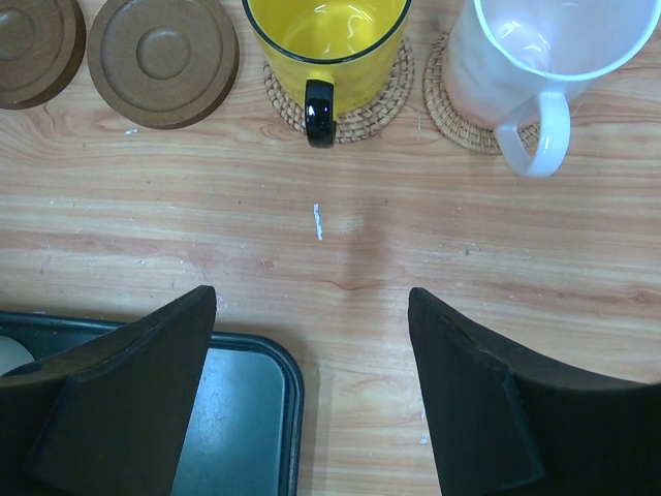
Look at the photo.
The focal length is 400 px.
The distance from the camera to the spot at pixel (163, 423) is 104 mm.
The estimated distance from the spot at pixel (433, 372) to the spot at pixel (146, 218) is 250 mm.
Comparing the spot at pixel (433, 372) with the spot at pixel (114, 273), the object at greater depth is the spot at pixel (114, 273).
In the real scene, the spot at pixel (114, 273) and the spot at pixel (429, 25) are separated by 294 mm, point to point.
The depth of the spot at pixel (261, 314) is 289 mm.
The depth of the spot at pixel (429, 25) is 289 mm.
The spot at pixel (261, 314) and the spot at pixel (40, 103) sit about 232 mm from each other.
